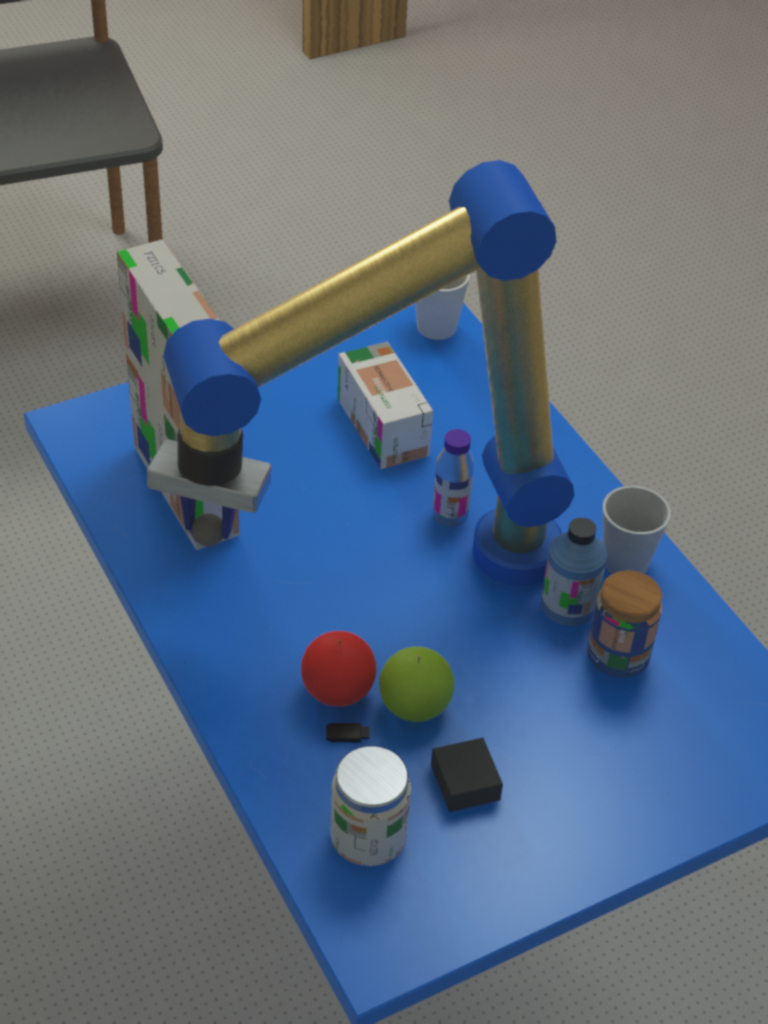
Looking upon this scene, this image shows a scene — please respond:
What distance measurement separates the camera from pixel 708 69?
4145mm

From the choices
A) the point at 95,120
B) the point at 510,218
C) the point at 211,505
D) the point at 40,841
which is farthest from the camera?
the point at 95,120

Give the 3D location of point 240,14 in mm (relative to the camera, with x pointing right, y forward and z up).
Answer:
(-368, 4242, 1277)

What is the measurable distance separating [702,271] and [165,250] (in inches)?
78.01

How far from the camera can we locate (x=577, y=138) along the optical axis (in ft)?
12.800

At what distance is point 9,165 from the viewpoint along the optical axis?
9.621 feet

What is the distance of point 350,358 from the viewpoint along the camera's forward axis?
2.047 metres

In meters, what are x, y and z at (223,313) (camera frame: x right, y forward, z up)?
(-0.330, 3.393, 0.408)

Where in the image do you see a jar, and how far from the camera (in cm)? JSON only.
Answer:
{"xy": [370, 806], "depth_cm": 155.4}

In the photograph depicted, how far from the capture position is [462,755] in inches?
66.50

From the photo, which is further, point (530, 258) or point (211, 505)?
point (211, 505)

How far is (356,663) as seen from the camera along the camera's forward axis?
171.9 cm

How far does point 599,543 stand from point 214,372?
19.48 inches

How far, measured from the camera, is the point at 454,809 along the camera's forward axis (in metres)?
1.673

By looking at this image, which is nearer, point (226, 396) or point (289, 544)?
point (226, 396)

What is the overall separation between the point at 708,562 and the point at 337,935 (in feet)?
5.087

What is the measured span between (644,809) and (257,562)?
1.727 ft

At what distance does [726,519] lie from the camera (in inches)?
119.47
